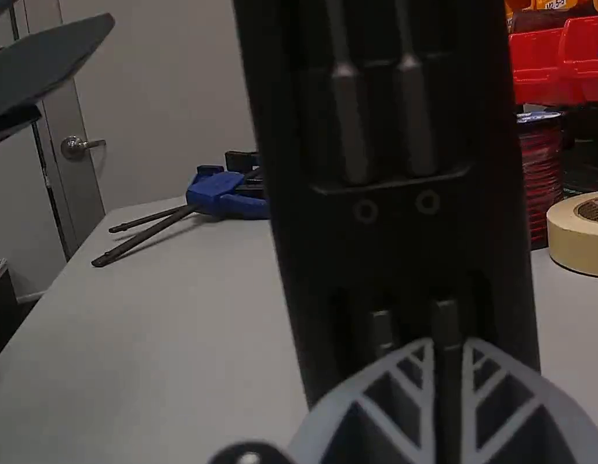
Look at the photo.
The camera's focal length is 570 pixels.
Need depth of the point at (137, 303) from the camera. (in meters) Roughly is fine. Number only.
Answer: 0.42
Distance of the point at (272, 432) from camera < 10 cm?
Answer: No
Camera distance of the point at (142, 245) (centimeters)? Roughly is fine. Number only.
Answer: 60
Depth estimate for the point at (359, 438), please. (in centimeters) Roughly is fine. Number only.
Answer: 9
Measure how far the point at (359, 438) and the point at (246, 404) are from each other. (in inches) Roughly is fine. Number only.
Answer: 6
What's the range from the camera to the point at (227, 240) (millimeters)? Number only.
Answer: 562
